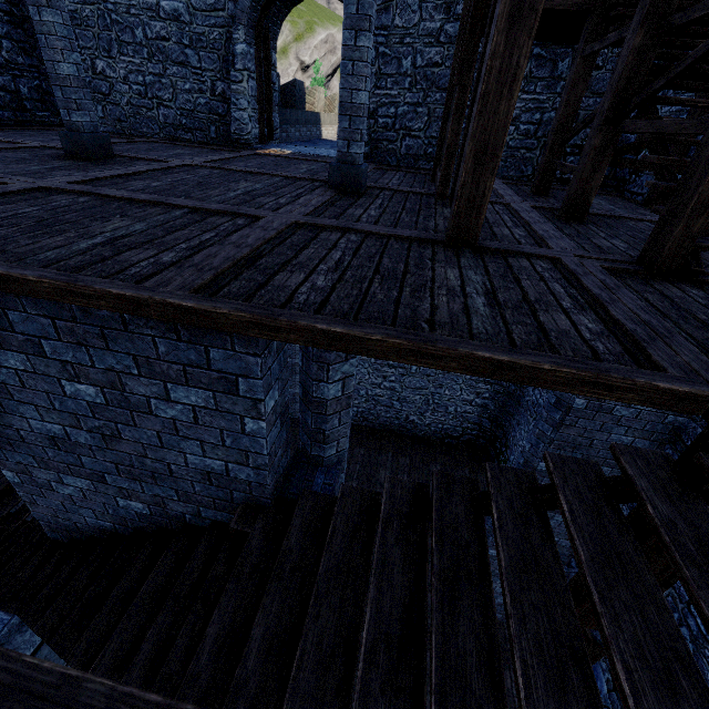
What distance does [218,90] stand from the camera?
9.59 meters

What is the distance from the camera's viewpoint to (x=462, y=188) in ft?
10.6

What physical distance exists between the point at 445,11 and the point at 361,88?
5.41 meters

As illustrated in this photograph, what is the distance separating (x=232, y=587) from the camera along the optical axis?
8.46 ft

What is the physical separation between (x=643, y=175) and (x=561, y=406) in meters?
5.82

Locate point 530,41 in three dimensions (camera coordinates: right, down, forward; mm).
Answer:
(1298, -2314, 2621)

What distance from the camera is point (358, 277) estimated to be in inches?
105

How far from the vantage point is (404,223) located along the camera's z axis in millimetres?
4211

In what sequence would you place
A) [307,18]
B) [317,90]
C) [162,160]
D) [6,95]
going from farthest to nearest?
[307,18], [317,90], [6,95], [162,160]

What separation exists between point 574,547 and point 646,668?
0.50 m

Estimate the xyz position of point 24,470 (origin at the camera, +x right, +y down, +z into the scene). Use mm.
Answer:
(-3370, 1184, 3625)

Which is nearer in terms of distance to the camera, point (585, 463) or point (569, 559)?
point (585, 463)

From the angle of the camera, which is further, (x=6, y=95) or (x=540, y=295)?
(x=6, y=95)

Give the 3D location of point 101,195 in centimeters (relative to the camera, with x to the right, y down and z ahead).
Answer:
(-287, -180, 402)

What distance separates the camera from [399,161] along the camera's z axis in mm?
9672

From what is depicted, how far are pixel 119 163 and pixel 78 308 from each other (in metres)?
5.23

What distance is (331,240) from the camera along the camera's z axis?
3367 mm

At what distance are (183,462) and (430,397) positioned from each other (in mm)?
11613

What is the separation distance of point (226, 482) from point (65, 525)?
2.69 metres

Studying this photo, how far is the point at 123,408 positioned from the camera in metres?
2.78

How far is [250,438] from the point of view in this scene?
8.80 ft

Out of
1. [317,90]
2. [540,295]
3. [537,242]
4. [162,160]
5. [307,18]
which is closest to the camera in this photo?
[540,295]

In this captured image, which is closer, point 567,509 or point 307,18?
point 567,509
